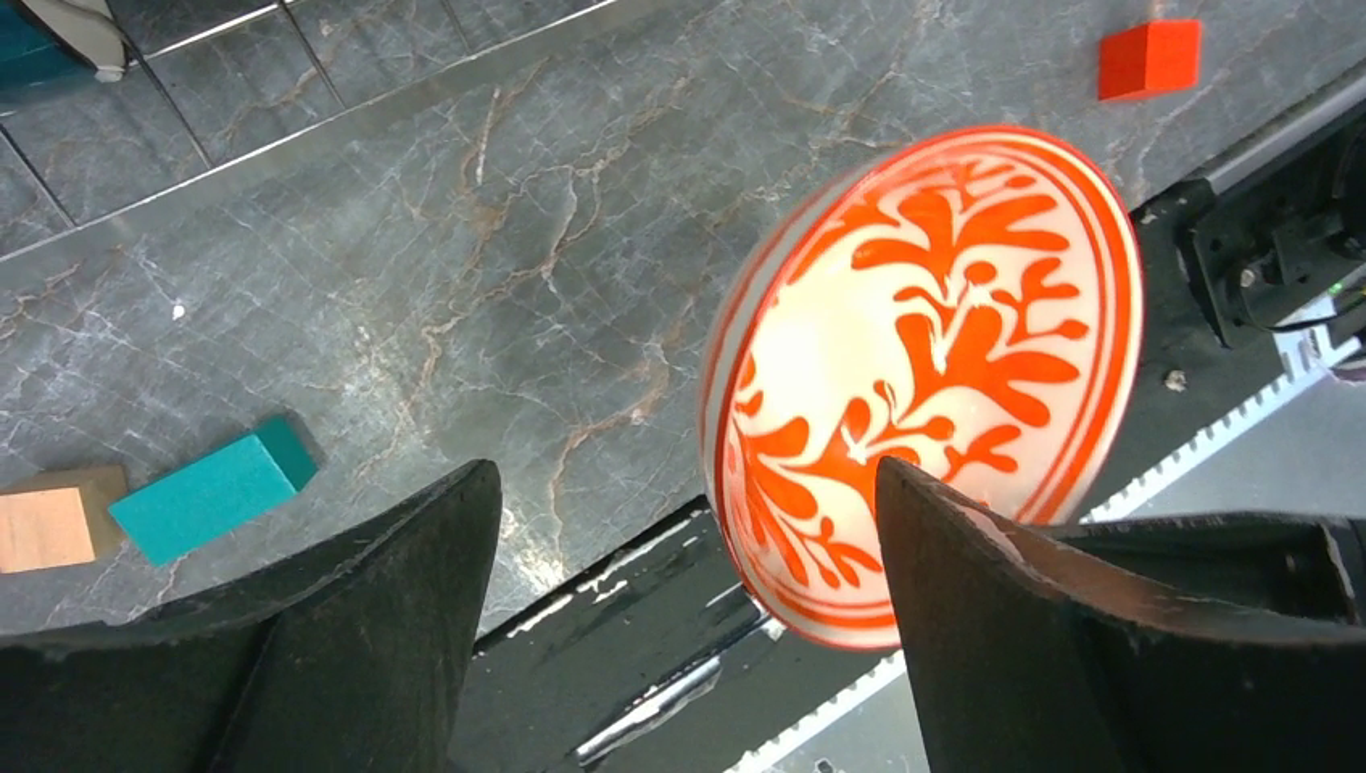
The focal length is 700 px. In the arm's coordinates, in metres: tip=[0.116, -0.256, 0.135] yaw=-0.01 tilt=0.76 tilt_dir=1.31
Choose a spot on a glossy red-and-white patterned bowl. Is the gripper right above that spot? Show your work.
Glossy red-and-white patterned bowl: pixel (927, 329)
Where the gripper would land: (684, 475)
Gap right in the picture ~ 0.071 m
Gap up in the picture ~ 0.029 m
Picture right, in the arm's axes = (cos(yaw), sin(yaw)) = (cos(-0.01), sin(-0.01)) = (1.000, -0.010)
Picture up, in the arm's axes = (-sin(yaw), cos(yaw)) = (0.010, 1.000)
Move = gap right * picture right + gap up * picture up = 0.071 * (1.000, -0.010) + 0.029 * (0.010, 1.000) = (0.071, 0.028) m
Goal = tip + move = (0.116, -0.256) + (0.071, 0.028) = (0.187, -0.228) m
Distance to move = sqrt(0.071**2 + 0.028**2) = 0.076 m
Lined up (within 0.02 m)? 0.076 >= 0.02, so no
